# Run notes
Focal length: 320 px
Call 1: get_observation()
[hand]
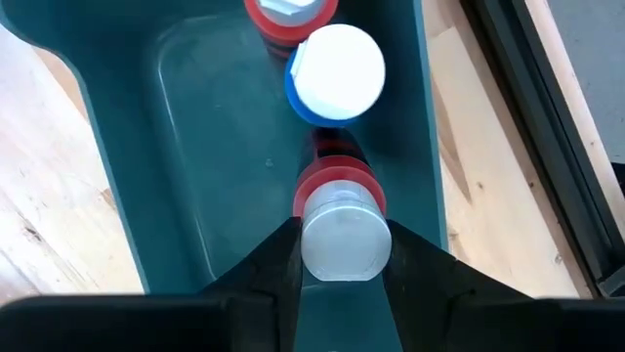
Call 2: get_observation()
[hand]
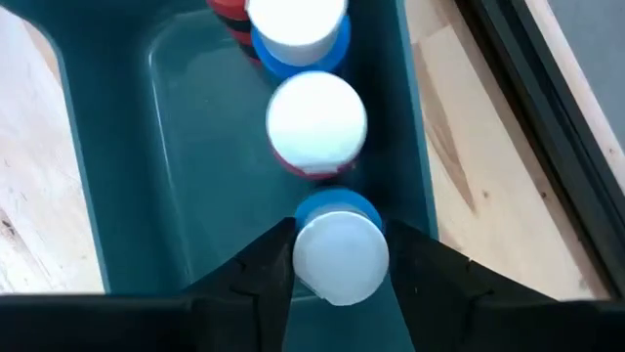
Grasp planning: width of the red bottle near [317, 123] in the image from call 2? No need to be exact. 3 centimetres.
